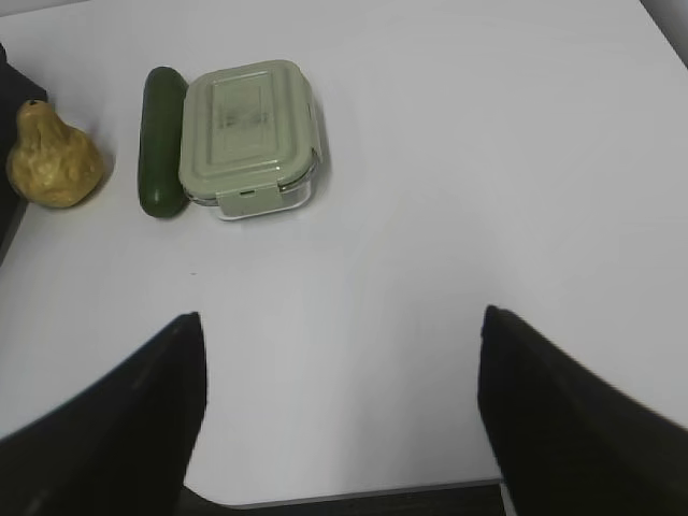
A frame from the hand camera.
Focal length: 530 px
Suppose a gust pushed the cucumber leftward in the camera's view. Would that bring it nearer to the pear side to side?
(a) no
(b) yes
(b) yes
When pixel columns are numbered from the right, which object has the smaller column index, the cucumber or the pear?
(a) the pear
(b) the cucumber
(b) the cucumber
